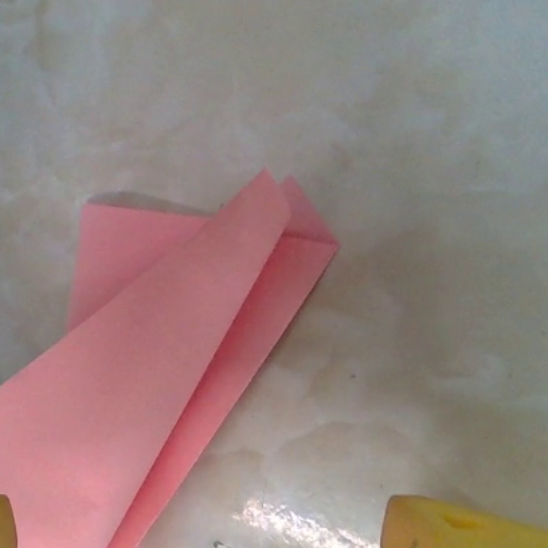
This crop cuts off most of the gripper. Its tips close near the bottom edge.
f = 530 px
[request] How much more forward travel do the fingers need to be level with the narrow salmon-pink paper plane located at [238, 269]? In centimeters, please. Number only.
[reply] 4.2
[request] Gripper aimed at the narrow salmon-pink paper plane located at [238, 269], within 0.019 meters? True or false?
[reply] false
